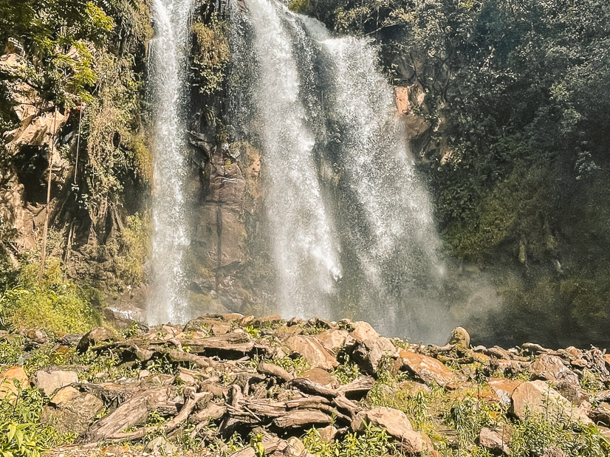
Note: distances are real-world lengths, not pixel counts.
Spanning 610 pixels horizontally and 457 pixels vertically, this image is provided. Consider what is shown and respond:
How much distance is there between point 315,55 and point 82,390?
15.1m

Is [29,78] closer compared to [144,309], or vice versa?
[29,78]

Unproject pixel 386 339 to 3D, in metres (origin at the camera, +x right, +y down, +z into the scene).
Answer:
(1.45, 1.95, 7.66)

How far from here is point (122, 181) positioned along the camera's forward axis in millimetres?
12697

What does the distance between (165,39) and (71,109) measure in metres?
5.23

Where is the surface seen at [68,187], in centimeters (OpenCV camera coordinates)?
(-621, -110, 1137)

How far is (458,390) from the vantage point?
592cm

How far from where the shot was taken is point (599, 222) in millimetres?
12512

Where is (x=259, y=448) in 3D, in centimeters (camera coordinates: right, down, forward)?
(-25, 124, 250)

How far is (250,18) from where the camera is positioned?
53.2 feet

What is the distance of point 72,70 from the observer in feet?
35.0

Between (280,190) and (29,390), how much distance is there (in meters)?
11.1

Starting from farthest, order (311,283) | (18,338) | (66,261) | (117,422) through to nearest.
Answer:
1. (311,283)
2. (66,261)
3. (18,338)
4. (117,422)

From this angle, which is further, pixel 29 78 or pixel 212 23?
pixel 212 23

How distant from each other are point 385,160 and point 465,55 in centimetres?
546

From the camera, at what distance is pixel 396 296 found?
1444cm

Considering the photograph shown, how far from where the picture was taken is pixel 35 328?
818 centimetres

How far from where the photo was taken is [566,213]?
13307mm

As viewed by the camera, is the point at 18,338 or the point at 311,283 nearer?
the point at 18,338

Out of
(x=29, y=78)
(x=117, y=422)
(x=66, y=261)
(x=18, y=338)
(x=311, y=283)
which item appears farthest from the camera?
(x=311, y=283)

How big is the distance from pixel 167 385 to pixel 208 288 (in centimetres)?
897

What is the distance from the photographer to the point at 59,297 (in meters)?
10.1

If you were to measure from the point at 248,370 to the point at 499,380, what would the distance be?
12.0 feet
